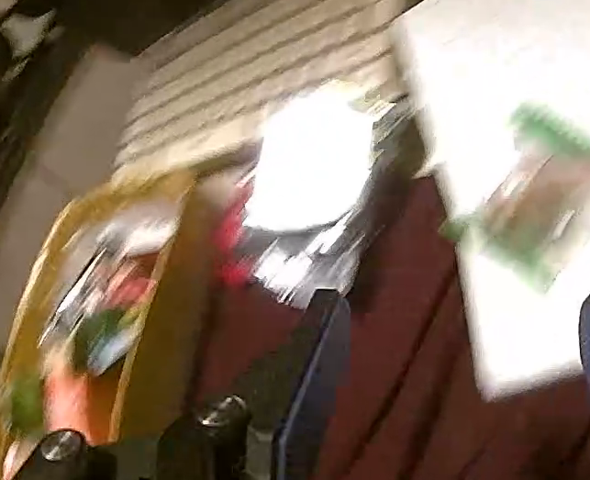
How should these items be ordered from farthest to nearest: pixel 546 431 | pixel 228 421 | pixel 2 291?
pixel 2 291 > pixel 546 431 > pixel 228 421

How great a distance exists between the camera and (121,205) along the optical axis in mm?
405

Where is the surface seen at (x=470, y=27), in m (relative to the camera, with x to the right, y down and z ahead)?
(0.069, -0.087, 0.211)

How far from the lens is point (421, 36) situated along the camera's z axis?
23.2 centimetres

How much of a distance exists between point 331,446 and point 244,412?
0.137 metres

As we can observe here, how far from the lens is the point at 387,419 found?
19.5 cm

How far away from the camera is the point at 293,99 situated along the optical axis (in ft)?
0.964

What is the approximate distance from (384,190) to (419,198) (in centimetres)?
2.8

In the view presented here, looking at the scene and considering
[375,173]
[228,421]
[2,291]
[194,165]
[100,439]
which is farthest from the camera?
[2,291]

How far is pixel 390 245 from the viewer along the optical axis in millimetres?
229

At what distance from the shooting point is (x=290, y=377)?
0.296ft

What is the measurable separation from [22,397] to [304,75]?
27.2 centimetres

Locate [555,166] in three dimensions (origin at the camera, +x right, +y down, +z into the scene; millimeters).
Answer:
(84, -23, 169)

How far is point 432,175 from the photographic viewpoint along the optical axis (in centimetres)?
20.8

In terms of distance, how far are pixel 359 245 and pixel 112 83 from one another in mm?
1126

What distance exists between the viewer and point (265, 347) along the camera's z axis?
10.25 inches

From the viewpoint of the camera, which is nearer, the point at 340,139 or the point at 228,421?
the point at 228,421

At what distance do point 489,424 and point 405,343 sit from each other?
0.048m

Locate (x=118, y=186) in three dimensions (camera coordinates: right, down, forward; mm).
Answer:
(-127, -33, 392)

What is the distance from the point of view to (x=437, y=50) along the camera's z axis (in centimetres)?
22.3

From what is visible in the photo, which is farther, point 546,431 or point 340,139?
point 340,139

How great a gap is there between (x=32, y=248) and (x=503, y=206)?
107.2 centimetres
